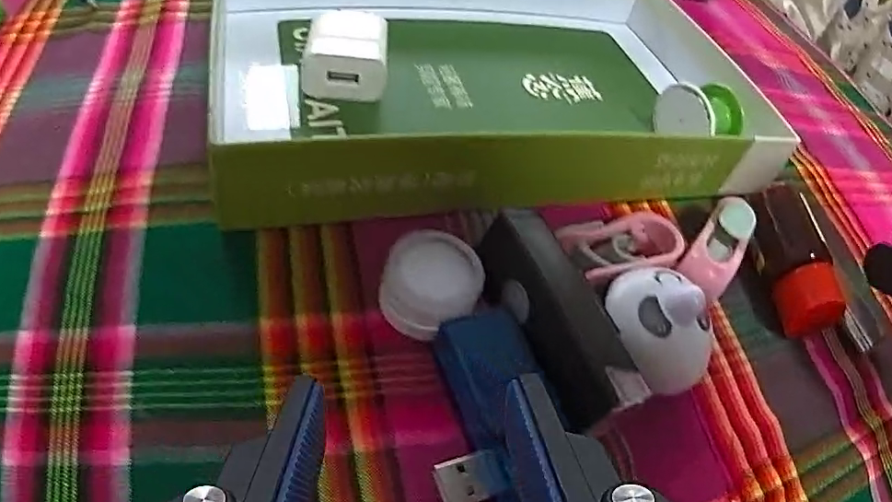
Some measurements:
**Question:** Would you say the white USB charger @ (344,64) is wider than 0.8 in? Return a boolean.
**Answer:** True

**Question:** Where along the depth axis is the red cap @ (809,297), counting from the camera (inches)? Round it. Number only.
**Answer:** 7

